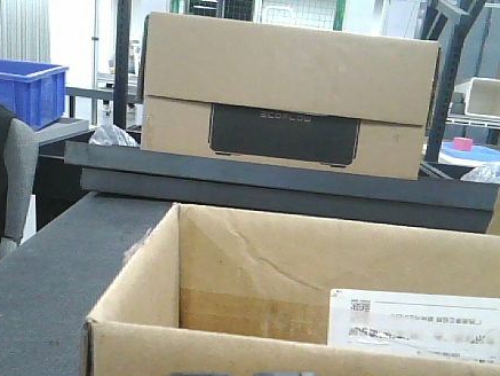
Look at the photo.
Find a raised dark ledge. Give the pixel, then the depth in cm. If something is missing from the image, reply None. (x=278, y=185), 93.9 cm
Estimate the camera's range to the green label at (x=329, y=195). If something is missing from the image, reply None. None
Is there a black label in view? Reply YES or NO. YES
